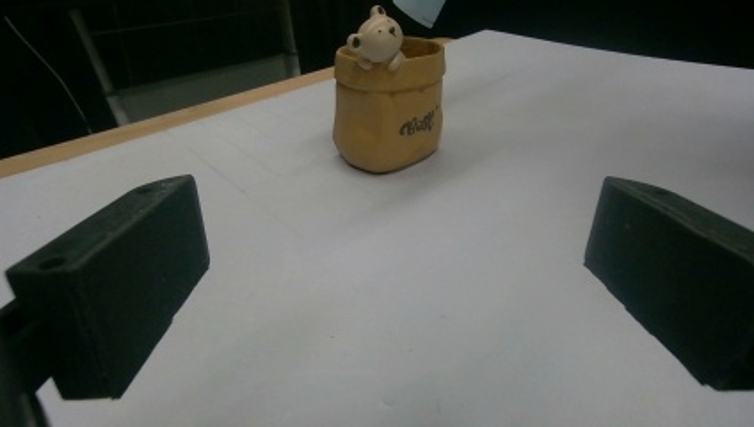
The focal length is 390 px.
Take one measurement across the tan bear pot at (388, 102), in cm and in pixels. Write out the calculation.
True size ≈ 7.3 cm
Edge pixels: (337, 104), (440, 106)
Size in pixels = √((440 − 337)² + (106 − 104)²) = 103 px
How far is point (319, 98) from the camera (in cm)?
41.2
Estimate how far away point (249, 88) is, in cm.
171.0
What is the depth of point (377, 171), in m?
0.276
